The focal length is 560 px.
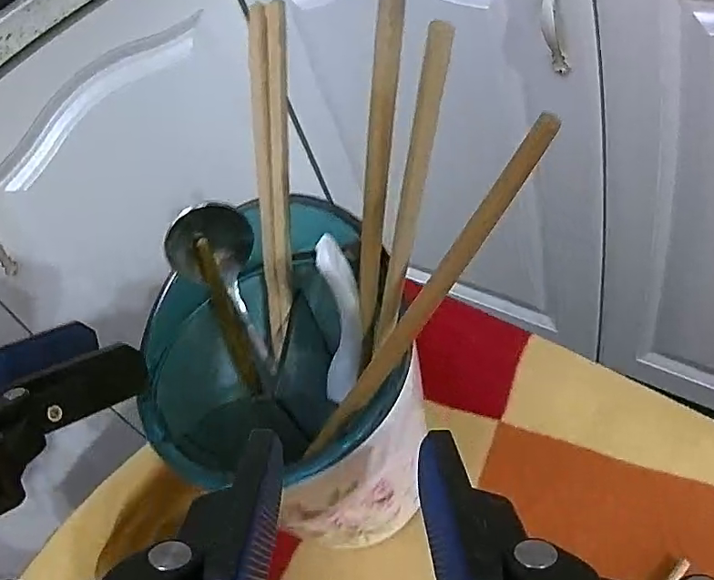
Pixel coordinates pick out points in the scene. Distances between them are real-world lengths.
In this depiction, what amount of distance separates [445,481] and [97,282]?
622 mm

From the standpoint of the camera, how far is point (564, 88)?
487 millimetres

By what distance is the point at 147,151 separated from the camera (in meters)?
0.628

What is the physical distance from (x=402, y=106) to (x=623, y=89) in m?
0.278

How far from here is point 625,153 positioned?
0.497 m

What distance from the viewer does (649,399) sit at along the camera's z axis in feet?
0.904

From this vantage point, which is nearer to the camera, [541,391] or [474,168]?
[541,391]

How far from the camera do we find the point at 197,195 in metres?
0.705

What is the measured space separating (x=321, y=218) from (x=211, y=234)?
0.048m

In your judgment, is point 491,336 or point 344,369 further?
point 491,336

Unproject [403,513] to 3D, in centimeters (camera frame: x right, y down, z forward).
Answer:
(2.4, 11.0, 26.1)

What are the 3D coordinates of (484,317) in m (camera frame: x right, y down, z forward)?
(0.081, 0.017, 0.350)

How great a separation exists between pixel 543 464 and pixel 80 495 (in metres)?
0.664

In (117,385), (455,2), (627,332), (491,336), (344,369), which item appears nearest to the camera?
(117,385)

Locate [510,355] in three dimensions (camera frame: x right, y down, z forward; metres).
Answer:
(0.092, 0.039, 0.325)

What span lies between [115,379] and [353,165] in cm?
67.2

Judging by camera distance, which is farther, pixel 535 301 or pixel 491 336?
pixel 535 301

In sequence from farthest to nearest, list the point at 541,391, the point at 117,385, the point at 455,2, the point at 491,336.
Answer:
the point at 455,2, the point at 491,336, the point at 541,391, the point at 117,385

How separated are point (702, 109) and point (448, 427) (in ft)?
1.167

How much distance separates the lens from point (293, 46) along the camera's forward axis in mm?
675

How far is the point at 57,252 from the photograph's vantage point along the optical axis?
1.879 feet

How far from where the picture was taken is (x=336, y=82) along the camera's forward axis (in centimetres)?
68.1

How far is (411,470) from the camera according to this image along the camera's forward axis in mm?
238
